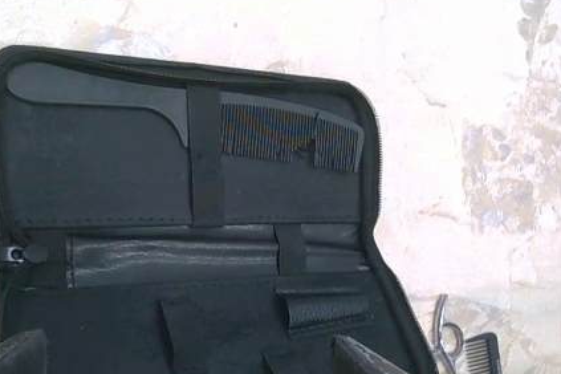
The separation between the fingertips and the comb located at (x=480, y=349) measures 11.4 in.
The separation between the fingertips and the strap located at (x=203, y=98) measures 6.8 in.
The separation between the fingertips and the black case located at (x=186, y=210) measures 5.5 in.
